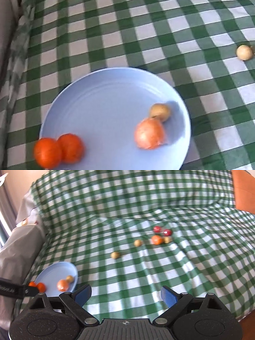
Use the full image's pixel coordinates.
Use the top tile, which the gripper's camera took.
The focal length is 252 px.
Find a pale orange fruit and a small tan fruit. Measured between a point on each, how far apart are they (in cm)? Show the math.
Pale orange fruit: pixel (149, 133), depth ≈ 29.9 cm
Small tan fruit: pixel (160, 111), depth ≈ 32.3 cm
Gap in the image plane ≈ 2.9 cm
Depth gap = 32.3 - 29.9 = 2.4 cm
Total distance = √(gap in the image plane² + depth gap²) = √(2.9² + 2.4²) = 3.8 cm
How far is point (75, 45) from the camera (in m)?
0.42
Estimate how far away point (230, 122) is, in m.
0.34
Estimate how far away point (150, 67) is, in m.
0.39
